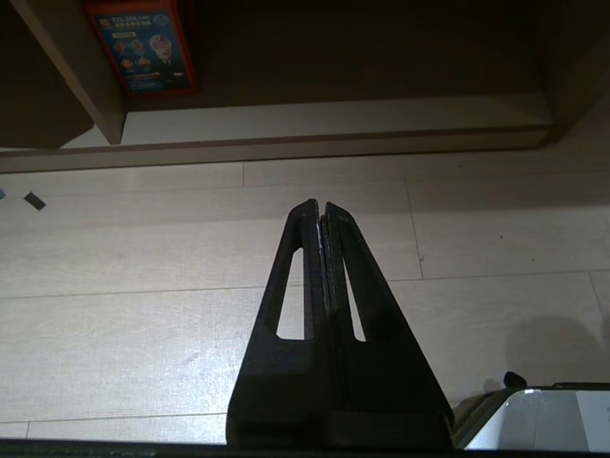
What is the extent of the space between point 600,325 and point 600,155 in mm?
337

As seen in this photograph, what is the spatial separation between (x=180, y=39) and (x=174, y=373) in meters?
0.536

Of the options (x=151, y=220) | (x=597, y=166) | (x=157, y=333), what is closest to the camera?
(x=157, y=333)

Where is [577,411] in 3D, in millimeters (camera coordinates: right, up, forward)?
(265, -178, 412)

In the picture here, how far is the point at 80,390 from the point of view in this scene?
0.628 metres

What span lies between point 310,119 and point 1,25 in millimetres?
669

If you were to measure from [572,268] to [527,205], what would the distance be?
0.131 meters

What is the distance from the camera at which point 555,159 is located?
81.9cm

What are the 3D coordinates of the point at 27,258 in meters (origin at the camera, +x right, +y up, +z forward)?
(-0.497, -0.053, 0.711)

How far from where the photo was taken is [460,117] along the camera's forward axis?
2.494ft

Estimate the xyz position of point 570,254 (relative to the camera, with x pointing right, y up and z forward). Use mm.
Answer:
(464, -45, 745)

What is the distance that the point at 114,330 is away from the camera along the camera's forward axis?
66.6cm

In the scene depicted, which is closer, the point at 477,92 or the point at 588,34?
the point at 588,34

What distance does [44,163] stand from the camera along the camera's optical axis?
74.9 cm

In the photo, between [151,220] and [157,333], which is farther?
[151,220]

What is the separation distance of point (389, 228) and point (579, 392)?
15.44 inches

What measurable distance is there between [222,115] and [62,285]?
41.2 cm

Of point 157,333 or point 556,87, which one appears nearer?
point 157,333

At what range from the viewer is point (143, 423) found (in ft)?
2.007

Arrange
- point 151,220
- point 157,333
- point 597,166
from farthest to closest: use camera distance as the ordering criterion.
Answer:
point 597,166 > point 151,220 > point 157,333

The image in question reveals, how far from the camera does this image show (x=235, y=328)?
0.674 meters

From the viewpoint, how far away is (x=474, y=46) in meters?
0.823

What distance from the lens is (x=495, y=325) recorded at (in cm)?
69.2
